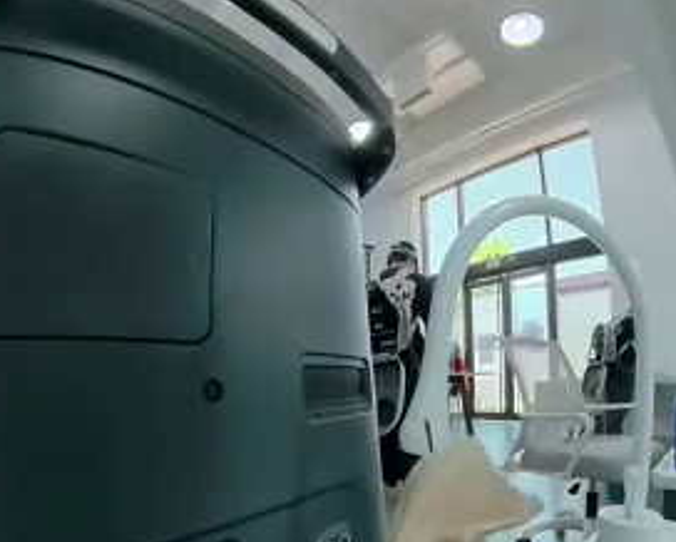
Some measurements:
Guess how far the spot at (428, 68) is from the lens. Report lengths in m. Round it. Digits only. 5.02
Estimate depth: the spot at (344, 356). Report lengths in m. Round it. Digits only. 0.38
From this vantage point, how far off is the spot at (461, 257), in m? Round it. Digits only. 0.22
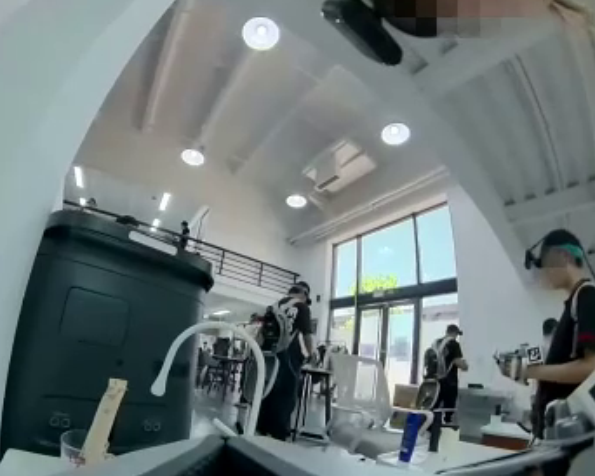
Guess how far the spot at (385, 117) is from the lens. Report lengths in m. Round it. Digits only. 5.14
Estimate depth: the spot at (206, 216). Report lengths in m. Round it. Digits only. 6.15
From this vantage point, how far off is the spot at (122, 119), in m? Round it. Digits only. 5.05
